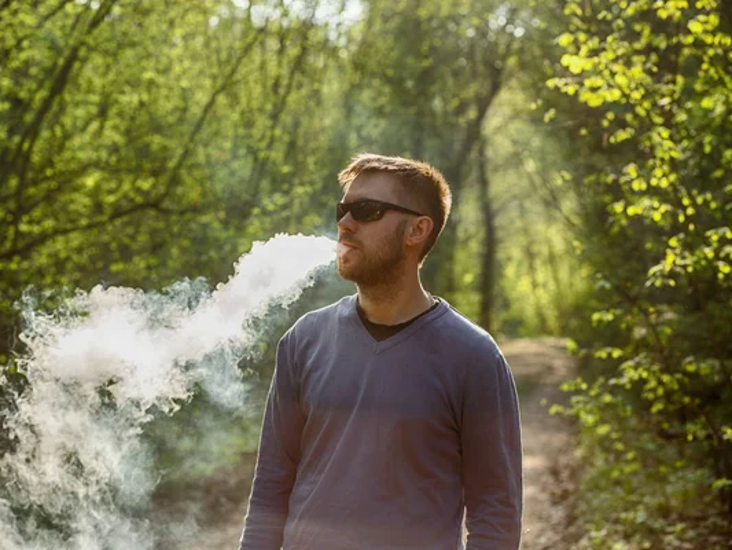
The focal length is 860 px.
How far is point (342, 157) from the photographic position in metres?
16.6

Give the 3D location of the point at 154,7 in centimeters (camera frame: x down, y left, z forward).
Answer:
(-355, 281, 1134)

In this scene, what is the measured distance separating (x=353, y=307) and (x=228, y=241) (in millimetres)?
7471

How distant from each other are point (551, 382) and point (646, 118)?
15.7 metres

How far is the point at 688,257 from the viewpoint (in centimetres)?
583

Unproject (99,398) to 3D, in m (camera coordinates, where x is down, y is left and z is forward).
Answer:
(0.83, 1.80, 5.75)

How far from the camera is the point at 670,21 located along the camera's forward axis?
27.9 ft

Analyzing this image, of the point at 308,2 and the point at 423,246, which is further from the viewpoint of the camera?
the point at 308,2

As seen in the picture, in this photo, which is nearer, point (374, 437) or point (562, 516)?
point (374, 437)

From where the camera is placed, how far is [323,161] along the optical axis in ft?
49.9

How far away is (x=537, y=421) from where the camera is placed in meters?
17.3

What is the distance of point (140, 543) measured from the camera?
6950 millimetres

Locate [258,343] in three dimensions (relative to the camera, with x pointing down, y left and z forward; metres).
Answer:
(0.67, 1.06, 8.41)

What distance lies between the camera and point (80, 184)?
10.6 metres

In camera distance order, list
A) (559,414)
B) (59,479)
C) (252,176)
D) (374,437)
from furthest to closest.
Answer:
(559,414), (252,176), (59,479), (374,437)

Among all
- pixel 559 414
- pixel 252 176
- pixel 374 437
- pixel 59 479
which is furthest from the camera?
pixel 559 414

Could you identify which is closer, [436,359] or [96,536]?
[436,359]

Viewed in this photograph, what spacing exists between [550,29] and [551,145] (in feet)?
11.6

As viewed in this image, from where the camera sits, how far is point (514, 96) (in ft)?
87.5

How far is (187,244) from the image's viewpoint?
33.7ft

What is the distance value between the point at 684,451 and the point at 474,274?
31.9 metres

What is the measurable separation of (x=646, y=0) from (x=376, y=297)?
4845 millimetres

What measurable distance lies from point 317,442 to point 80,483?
12.7 feet
